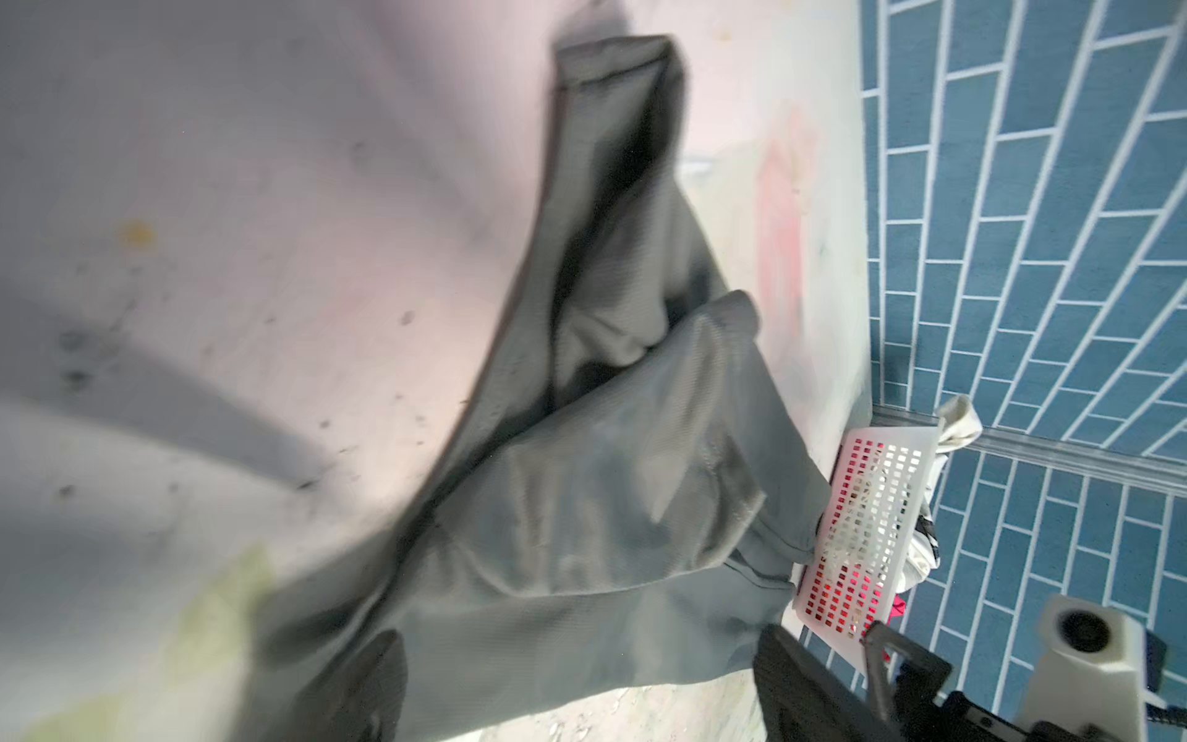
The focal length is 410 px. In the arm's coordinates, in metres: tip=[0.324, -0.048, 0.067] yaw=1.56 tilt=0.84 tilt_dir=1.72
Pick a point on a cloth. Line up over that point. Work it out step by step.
Cloth: at (611, 514)
Spot straight below the gripper: (445, 540)
Error right in the image: about 0.068 m
Error up in the image: about -0.020 m, after correcting for the viewing angle (in raw pixels, the point is above the landing spot)
Image right, in the arm's axes = (cos(yaw), sin(yaw)) = (cos(1.56), sin(1.56)) = (0.011, 1.000)
Image up, in the arm's axes = (-sin(yaw), cos(yaw)) = (-1.000, 0.011)
Move = error right * image right + error up * image up = 0.068 * (0.011, 1.000) + (-0.020) * (-1.000, 0.011) = (0.021, 0.068) m
Target = tip + move = (0.324, -0.048) + (0.021, 0.068) = (0.345, 0.020) m
Length of the move = sqrt(0.021^2 + 0.068^2) = 0.071 m
Lined up before the move (within 0.02 m)? 0.071 >= 0.02, so no
